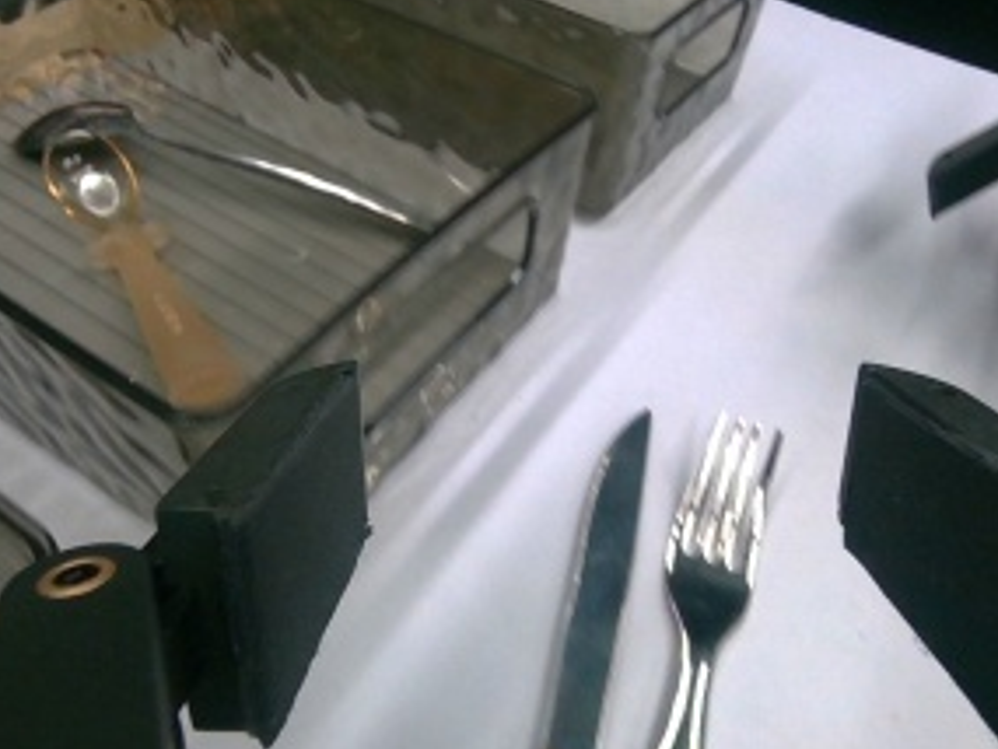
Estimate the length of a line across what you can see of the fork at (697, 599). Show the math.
Physical size ≈ 2.0 cm
Edges: (671, 594), (743, 609)
Size in the image = √((743 − 671)² + (609 − 594)²) = 74 px
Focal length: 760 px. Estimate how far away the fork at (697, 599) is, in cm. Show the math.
Distance from the camera = focal length × physical size ÷ size in the image = 760 × 2.0 ÷ 74 = 20.5 cm
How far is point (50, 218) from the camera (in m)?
0.270
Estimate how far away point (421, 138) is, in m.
0.271
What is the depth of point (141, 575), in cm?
6.4
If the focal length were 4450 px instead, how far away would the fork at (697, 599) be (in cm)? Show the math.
Distance from the camera = focal length × physical size ÷ size in the image = 4450 × 2.0 ÷ 74 = 120.3 cm
